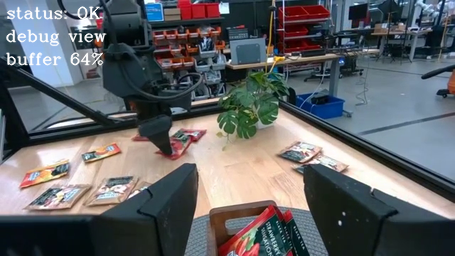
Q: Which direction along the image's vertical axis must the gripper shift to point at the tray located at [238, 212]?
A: Go down.
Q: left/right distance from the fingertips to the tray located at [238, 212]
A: Estimate: 0.1 cm left.
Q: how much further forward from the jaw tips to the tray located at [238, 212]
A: About 9.0 cm along the axis.
